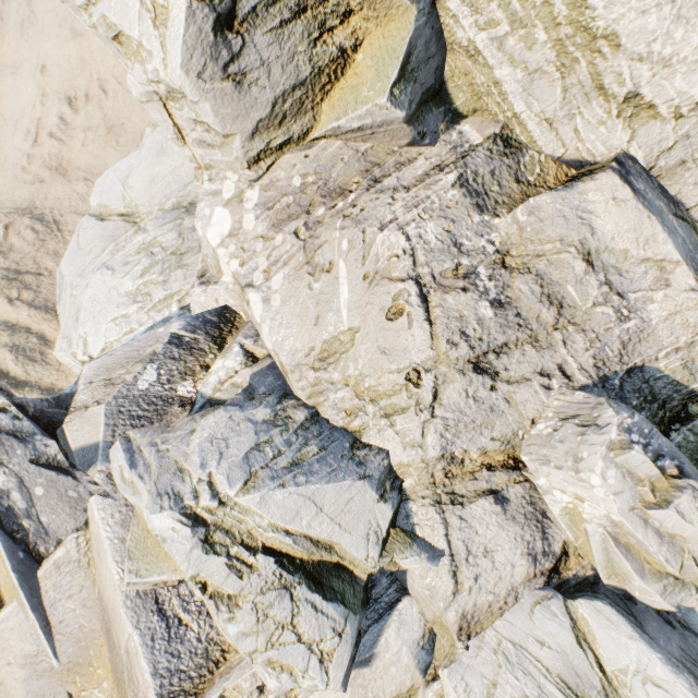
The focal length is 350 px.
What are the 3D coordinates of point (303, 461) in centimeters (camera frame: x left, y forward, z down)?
(94, 727, 235)

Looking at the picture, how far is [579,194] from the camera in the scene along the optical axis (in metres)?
7.54

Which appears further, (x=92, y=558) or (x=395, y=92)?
(x=92, y=558)

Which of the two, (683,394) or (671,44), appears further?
(683,394)

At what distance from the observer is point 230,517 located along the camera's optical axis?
22.4 ft

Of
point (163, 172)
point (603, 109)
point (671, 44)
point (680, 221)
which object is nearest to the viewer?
point (671, 44)

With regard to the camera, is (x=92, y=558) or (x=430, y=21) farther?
(x=92, y=558)

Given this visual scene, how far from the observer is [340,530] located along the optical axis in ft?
22.8

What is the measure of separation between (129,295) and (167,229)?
281cm

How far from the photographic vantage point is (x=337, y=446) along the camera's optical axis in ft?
24.9

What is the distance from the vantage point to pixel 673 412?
7.95 meters

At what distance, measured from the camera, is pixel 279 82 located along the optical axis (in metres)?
7.85

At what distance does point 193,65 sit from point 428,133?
522 cm

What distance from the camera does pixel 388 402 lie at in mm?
7680

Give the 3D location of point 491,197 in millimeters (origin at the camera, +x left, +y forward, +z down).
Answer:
(-3291, 8070, -3493)

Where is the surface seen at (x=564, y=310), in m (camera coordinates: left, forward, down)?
(-4.85, 7.85, -0.87)

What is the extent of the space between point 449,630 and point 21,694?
9541 millimetres

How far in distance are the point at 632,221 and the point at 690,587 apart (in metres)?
7.35

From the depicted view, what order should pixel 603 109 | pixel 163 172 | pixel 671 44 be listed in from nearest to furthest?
pixel 671 44 → pixel 603 109 → pixel 163 172

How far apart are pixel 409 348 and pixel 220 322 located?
511cm

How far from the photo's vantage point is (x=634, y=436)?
21.0ft

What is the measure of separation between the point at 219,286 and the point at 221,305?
1.75ft

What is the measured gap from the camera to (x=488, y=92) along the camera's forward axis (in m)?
7.95
